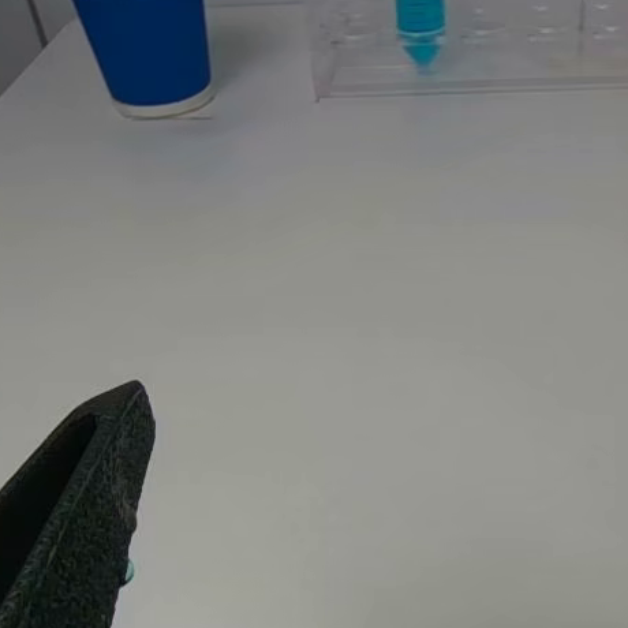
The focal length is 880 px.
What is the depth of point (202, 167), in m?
0.454
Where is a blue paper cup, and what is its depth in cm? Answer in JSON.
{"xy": [139, 67], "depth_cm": 48.0}
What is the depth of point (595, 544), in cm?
26.7
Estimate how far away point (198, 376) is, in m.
0.332
